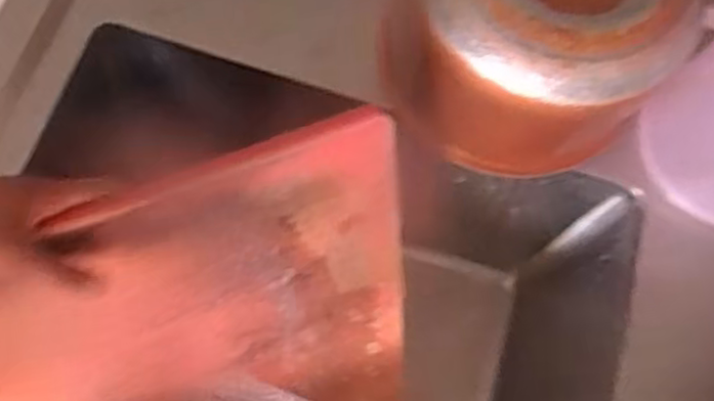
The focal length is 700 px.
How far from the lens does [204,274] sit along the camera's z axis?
0.484 metres

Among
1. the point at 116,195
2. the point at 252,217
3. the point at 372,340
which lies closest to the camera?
the point at 116,195

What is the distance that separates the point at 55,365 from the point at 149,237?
4.92 inches

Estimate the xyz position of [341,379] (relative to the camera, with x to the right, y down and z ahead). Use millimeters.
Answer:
(-16, 160, 628)

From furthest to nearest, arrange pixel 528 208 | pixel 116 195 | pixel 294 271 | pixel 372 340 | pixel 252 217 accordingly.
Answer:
pixel 528 208
pixel 372 340
pixel 294 271
pixel 252 217
pixel 116 195

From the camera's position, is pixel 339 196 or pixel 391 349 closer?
pixel 339 196

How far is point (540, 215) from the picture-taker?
2.375 feet

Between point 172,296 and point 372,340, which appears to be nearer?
point 172,296

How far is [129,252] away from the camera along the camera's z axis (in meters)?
0.443

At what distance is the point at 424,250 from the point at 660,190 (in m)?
0.288

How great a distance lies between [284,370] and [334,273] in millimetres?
108

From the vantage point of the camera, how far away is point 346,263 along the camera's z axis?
0.539 m

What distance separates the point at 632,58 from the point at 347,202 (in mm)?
214

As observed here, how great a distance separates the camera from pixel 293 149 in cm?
45.7

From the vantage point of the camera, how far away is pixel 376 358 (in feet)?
2.077

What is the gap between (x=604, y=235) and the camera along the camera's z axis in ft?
2.228

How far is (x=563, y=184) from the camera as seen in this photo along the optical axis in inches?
25.92

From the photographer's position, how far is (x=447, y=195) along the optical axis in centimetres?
73.8

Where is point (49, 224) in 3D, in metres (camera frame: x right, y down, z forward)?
(-0.188, 0.015, 0.409)

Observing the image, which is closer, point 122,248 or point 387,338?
point 122,248

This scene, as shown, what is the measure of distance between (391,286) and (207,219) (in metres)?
0.189

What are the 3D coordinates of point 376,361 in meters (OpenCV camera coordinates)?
(0.015, 0.146, 0.637)

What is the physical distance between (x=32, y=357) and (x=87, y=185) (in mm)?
136
